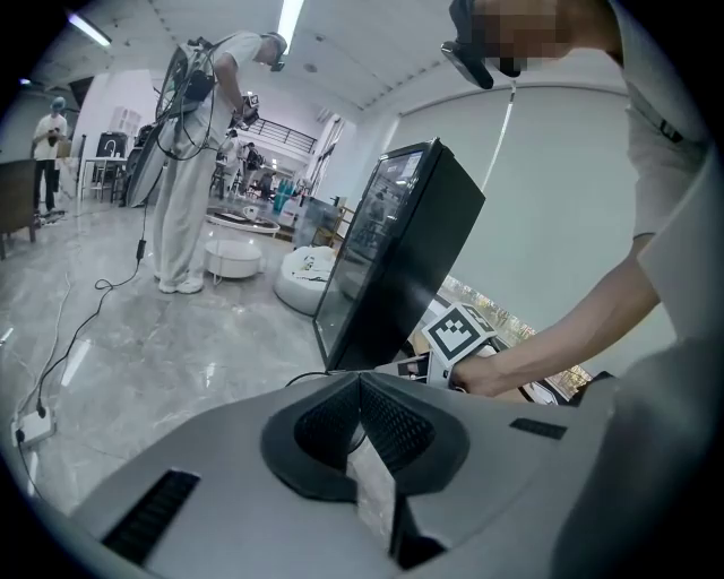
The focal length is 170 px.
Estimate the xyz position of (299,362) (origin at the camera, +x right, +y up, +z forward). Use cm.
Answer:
(-28.7, -35.3, 76.4)

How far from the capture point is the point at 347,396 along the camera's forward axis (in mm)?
91

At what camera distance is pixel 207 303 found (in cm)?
79.8

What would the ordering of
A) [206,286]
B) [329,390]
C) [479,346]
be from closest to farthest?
[329,390] → [479,346] → [206,286]

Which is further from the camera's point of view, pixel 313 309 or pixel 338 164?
pixel 338 164

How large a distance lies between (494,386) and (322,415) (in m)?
0.222

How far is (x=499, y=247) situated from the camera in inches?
34.59

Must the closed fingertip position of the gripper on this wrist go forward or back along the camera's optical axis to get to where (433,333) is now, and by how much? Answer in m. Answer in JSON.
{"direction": "forward", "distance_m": 0.113}

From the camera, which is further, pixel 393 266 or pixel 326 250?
pixel 326 250

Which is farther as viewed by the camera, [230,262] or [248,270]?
[248,270]

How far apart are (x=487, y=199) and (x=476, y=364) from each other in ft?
4.235

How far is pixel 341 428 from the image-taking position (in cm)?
8.4

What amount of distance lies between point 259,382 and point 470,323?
74.4cm

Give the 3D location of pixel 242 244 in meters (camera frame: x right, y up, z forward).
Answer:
(-0.956, 0.367, 1.233)

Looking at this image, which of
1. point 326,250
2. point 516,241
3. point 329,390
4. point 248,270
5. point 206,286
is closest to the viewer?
point 329,390

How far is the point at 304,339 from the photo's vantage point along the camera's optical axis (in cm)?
91.9

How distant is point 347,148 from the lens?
282.9cm

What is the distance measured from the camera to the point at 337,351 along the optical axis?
0.724 meters

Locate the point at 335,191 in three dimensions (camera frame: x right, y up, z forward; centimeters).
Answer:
(-43.4, 180.5, 290.1)

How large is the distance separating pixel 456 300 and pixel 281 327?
1.249 metres

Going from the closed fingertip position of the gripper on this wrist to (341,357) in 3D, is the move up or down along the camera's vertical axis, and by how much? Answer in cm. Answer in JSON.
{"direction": "down", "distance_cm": 26.1}

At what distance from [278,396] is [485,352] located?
0.785 feet

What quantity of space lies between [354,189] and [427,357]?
8.501ft

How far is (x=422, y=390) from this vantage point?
79mm

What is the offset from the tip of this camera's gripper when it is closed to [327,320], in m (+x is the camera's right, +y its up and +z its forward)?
(-0.170, -0.109, 0.757)

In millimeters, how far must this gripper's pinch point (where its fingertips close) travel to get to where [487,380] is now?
182

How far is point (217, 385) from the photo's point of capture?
1.582 ft
